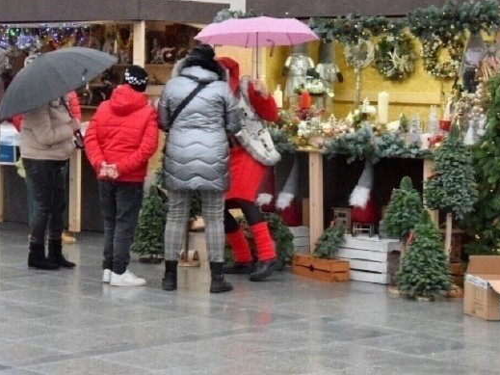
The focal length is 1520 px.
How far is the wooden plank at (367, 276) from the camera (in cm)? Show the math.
Edges: (349, 275), (389, 279)
Physical size ≈ 31.4 cm
Apparent size = sqrt((389 - 349)^2 + (279 - 275)^2) = 40 px
Depth = focal length * physical size / apparent size = 1520 * 31.4 / 40 = 1193.2 cm
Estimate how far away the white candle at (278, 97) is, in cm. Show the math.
Edges: (275, 87), (282, 107)
Physical size ≈ 19.2 cm
Apparent size = sqrt((282 - 275)^2 + (107 - 87)^2) = 21 px
Depth = focal length * physical size / apparent size = 1520 * 19.2 / 21 = 1389.7 cm
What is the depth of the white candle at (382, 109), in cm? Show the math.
Edges: (384, 91), (382, 123)
Physical size ≈ 27.6 cm
Apparent size = sqrt((384 - 382)^2 + (123 - 91)^2) = 32 px
Depth = focal length * physical size / apparent size = 1520 * 27.6 / 32 = 1311.0 cm
